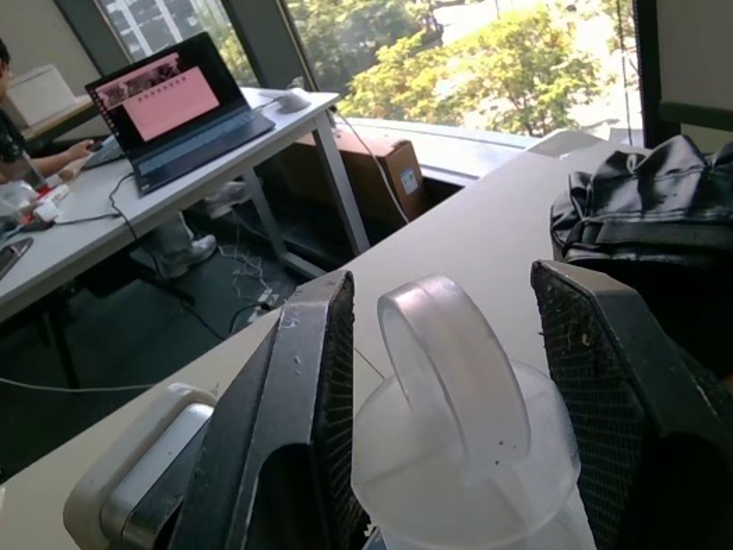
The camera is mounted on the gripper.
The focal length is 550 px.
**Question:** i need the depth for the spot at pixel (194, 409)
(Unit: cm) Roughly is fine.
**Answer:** 16 cm, roughly.

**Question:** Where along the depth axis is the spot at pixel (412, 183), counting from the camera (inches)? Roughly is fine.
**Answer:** It's 54 in away.

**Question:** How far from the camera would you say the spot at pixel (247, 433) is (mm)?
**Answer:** 65 mm or so.

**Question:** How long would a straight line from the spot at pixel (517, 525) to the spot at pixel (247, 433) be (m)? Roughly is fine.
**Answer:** That's roughly 0.04 m.

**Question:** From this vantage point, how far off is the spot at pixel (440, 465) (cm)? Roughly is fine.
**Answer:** Looks like 8 cm.

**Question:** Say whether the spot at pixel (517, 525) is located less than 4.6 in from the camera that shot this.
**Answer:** Yes

